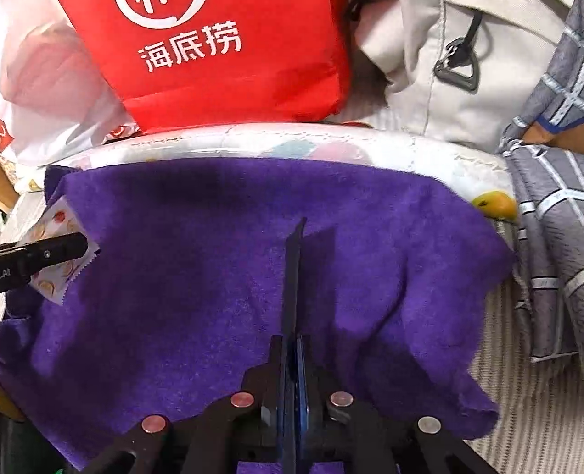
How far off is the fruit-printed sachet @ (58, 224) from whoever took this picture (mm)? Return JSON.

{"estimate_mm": 150}

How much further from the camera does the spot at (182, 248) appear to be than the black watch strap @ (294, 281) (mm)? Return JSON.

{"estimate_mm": 35}

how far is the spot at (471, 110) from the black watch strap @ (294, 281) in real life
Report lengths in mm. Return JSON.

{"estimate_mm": 172}

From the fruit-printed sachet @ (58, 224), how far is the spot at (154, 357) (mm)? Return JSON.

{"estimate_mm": 118}

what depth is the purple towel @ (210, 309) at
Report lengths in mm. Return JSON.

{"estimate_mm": 157}

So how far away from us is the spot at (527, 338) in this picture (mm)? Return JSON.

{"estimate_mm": 110}

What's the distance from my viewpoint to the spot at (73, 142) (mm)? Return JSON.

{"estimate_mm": 244}

